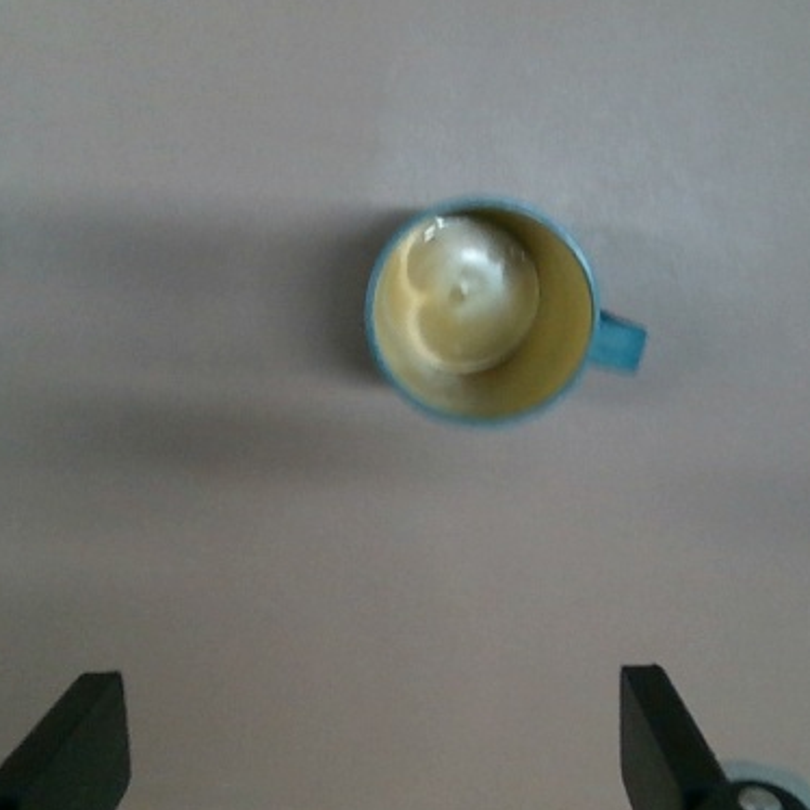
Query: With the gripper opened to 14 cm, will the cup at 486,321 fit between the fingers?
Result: Yes
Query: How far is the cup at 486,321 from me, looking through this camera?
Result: 38.2 cm.
